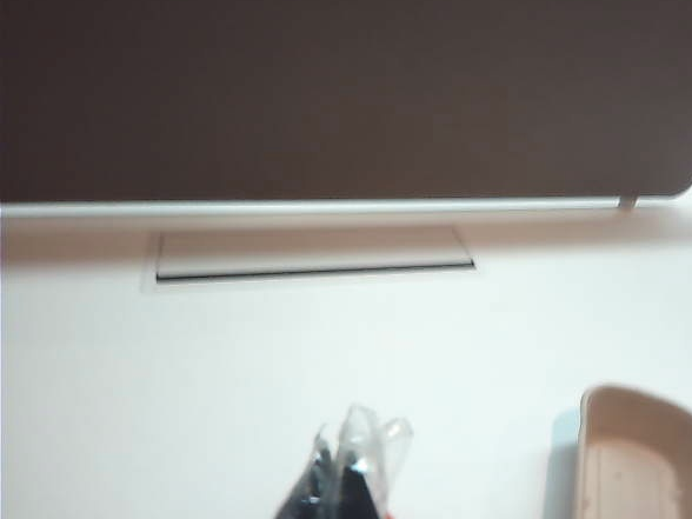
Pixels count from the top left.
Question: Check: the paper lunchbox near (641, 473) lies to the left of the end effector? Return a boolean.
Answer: false

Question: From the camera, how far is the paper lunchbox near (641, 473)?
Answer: 44.7cm

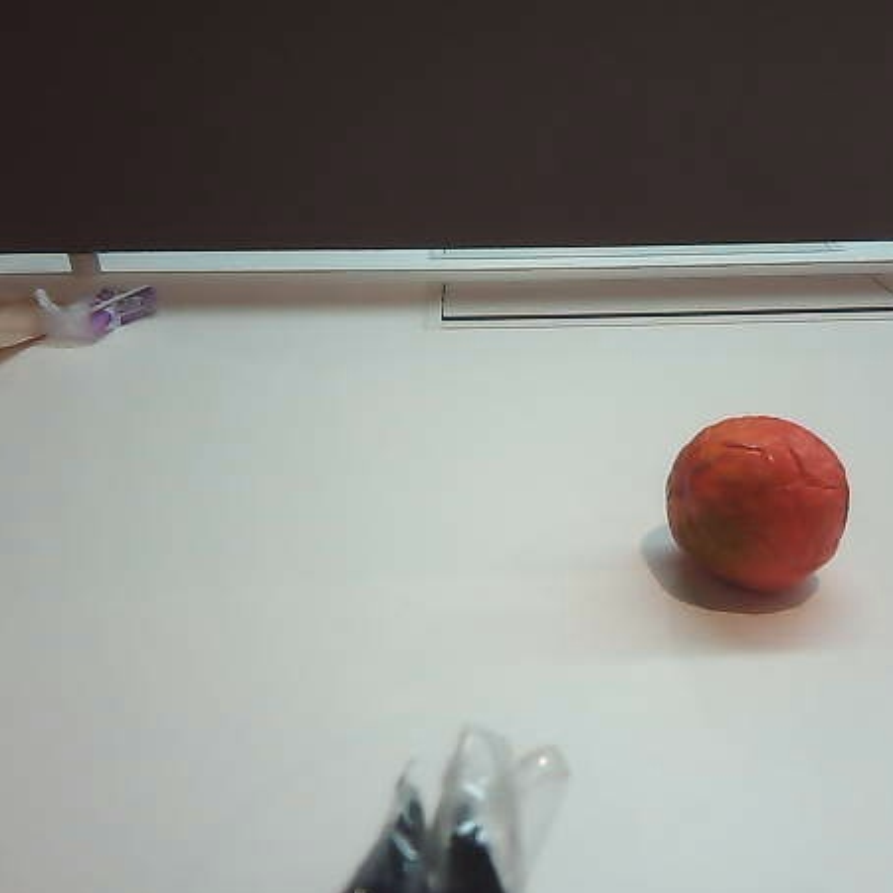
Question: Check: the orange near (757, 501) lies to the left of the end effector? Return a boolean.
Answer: false

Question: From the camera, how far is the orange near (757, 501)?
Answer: 35.5cm

